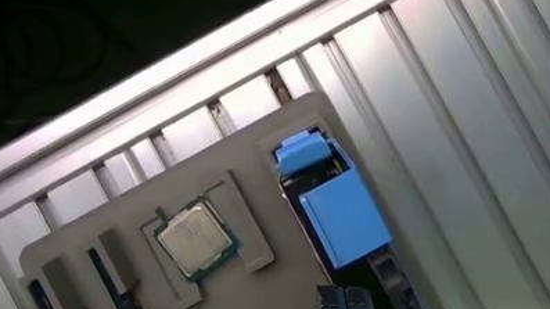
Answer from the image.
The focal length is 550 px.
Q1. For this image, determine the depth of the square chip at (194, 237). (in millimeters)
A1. Looks like 310 mm.

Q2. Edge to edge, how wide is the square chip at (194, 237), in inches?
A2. Around 1.4 in across.

